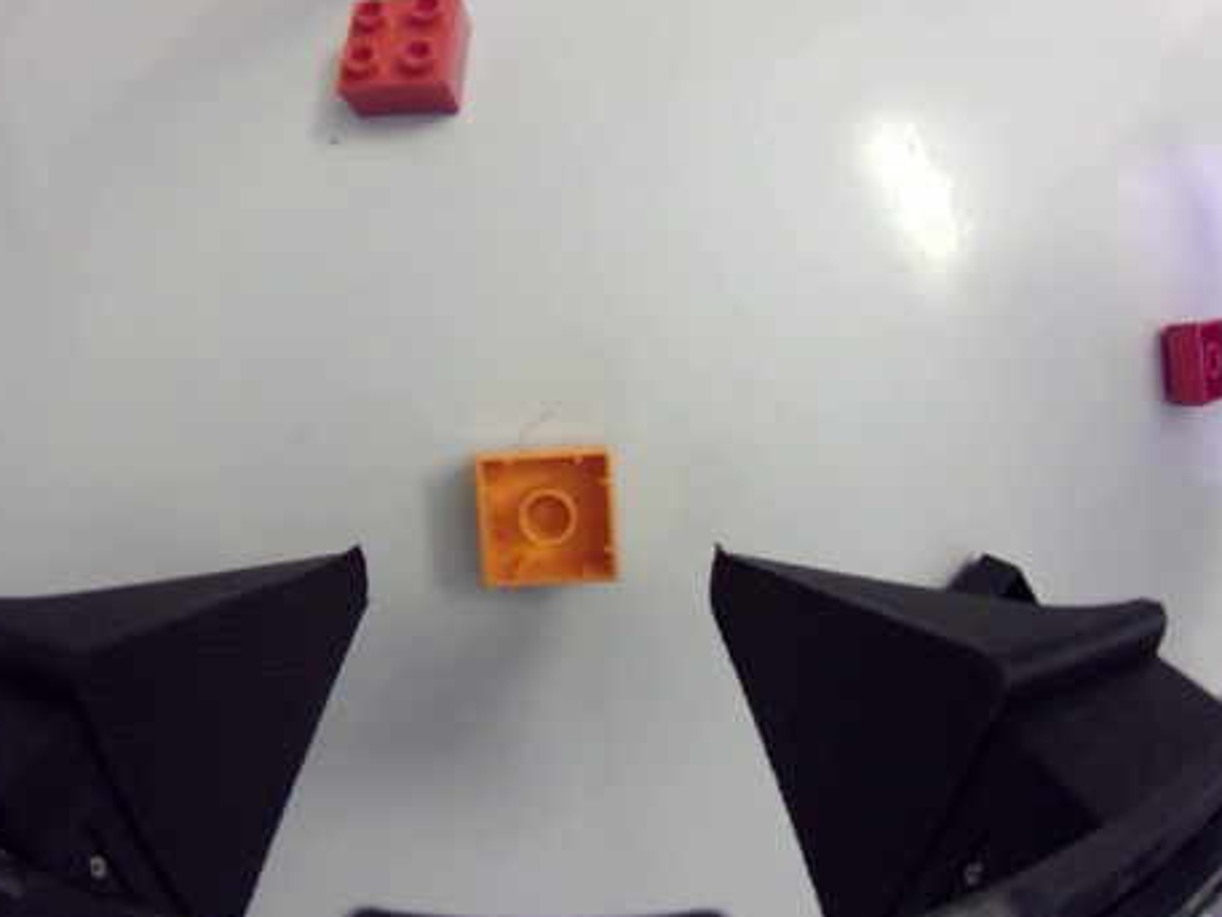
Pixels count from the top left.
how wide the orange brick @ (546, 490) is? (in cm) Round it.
3

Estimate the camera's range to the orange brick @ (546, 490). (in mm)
139

